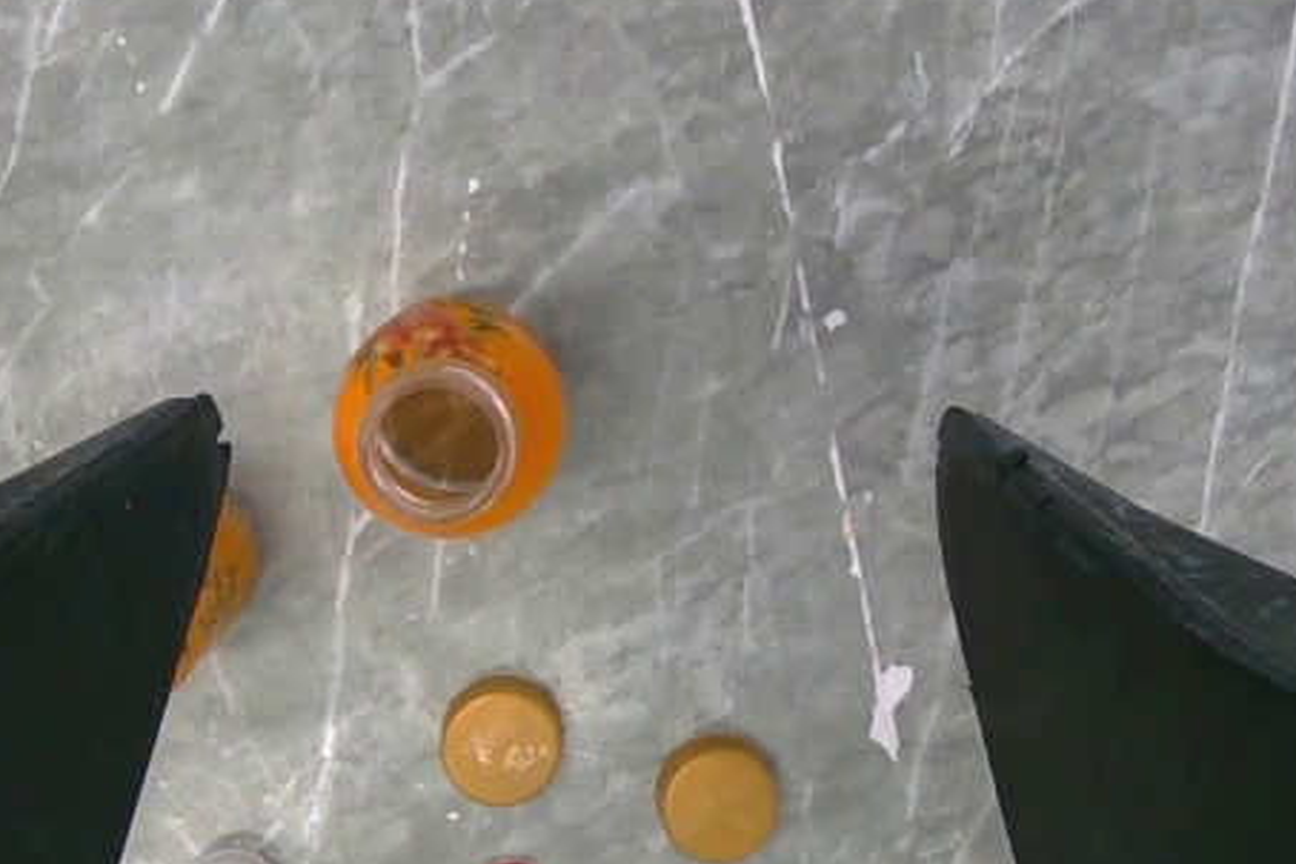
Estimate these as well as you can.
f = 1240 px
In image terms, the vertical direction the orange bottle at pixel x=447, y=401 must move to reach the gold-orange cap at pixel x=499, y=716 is down.
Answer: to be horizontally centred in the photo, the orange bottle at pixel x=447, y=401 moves right.
